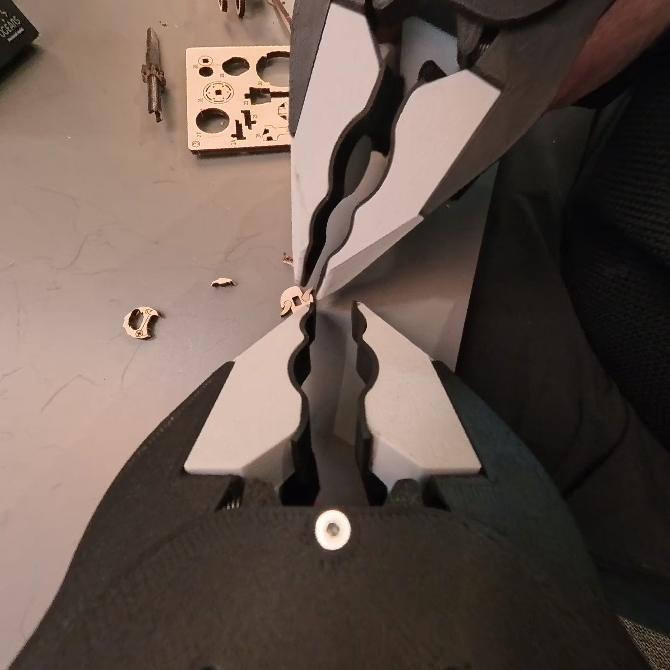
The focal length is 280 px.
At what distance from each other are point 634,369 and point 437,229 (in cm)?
12.5

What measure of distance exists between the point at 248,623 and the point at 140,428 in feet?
0.437

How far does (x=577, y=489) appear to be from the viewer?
0.494ft

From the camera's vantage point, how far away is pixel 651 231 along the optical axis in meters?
0.123

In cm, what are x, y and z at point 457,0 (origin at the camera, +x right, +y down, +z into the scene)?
(3.5, -9.5, 8.0)

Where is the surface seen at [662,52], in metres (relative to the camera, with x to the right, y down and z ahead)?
(0.134, -0.116, 0.115)

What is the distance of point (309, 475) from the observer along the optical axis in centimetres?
13.8

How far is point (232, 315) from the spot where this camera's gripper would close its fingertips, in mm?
58

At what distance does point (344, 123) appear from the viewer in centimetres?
10.5

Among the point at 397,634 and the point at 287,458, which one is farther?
the point at 287,458

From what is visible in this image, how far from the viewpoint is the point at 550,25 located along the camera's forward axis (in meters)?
0.077

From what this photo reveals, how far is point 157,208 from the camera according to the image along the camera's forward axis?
174 mm

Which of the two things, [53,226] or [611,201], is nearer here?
[611,201]

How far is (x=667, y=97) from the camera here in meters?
0.117

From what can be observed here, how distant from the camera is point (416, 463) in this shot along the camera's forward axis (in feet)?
0.208

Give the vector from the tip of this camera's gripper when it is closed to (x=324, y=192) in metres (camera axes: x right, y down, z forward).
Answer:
(-0.005, -0.044, -0.035)

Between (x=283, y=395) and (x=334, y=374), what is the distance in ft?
0.237

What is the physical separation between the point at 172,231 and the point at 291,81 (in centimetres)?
10.9

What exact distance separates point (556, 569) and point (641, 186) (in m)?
0.166

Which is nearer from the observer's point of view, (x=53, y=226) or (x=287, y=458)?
(x=287, y=458)

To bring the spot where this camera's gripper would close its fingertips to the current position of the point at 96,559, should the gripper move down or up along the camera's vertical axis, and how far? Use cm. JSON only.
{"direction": "down", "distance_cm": 5.5}

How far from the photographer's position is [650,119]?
0.123m

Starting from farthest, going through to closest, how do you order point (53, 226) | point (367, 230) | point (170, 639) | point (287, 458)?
point (53, 226)
point (367, 230)
point (287, 458)
point (170, 639)

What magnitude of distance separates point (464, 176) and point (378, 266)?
76mm

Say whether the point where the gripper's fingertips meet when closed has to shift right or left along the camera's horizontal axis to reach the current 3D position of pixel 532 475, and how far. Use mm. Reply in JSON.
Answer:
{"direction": "right", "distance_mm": 43}

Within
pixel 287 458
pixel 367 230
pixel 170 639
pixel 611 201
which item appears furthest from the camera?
pixel 611 201

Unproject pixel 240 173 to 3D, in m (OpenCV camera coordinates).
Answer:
(-0.061, -0.105, 0.183)
